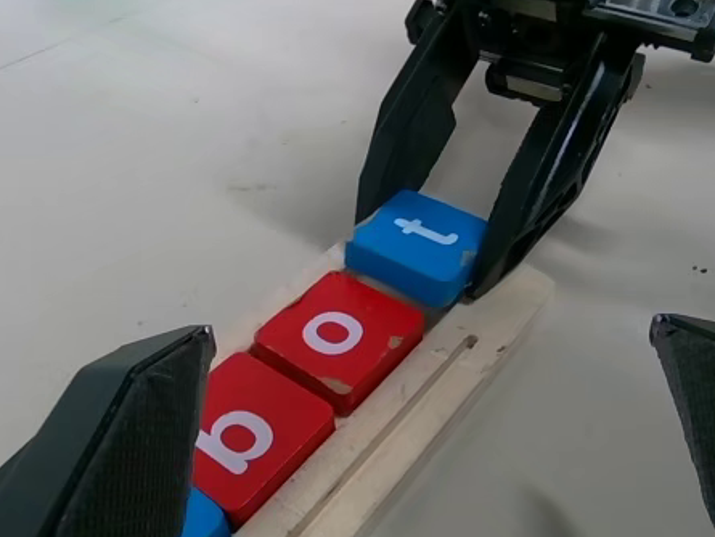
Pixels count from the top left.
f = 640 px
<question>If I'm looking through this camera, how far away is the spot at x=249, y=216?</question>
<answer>Looks like 0.213 metres.</answer>
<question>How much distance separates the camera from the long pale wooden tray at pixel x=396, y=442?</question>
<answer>Roughly 0.139 metres from the viewpoint.</answer>
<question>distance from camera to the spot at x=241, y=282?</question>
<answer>0.189 metres.</answer>
